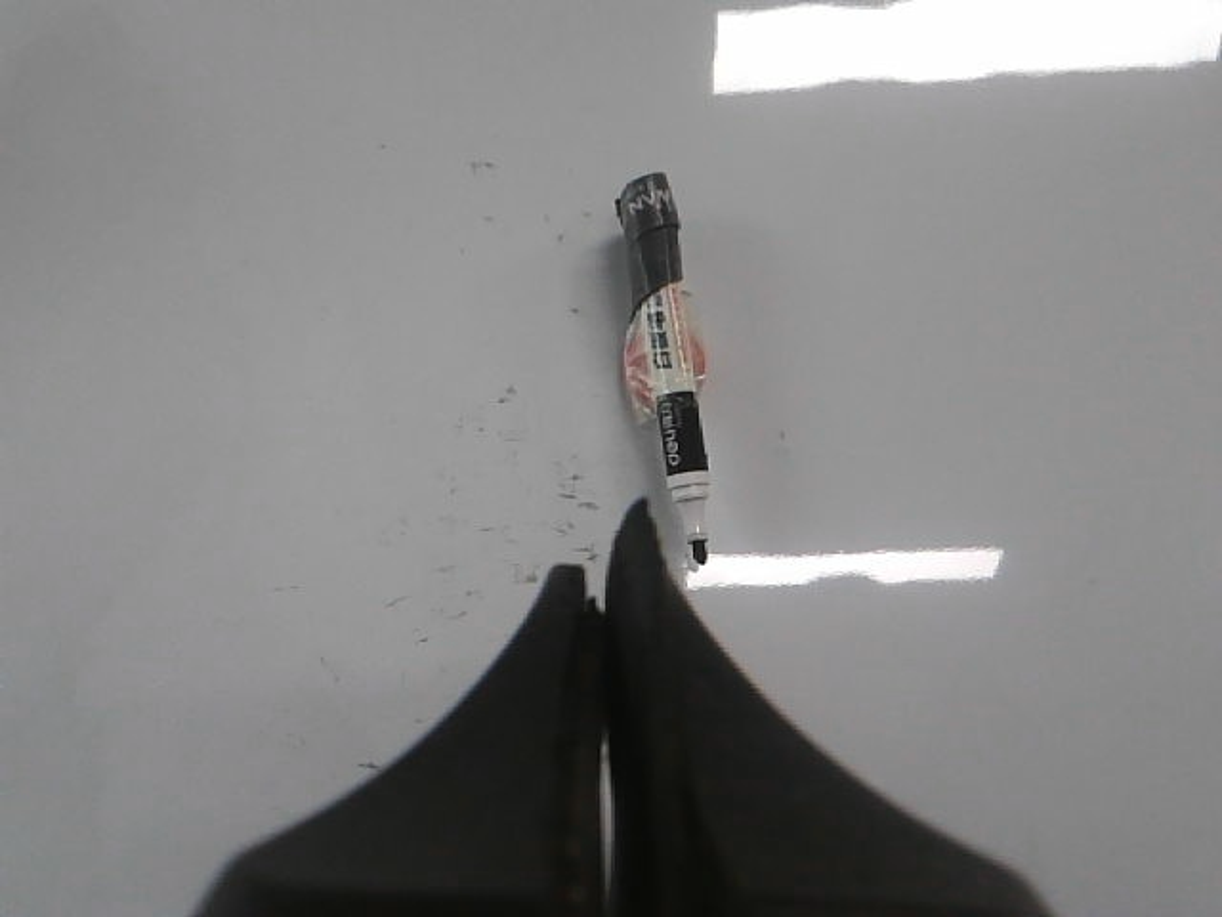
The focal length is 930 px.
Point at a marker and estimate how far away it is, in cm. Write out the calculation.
Pixel: (663, 348)
Opposite edges: (655, 174), (670, 495)
Size in pixels = √((670 − 655)² + (495 − 174)²) = 321 px
Physical size ≈ 11.3 cm
Depth = focal length × physical size ÷ size in pixels = 930 × 11.3 ÷ 321 = 32.7 cm
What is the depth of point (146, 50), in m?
0.381
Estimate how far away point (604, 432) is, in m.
0.342
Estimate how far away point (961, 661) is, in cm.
32.2
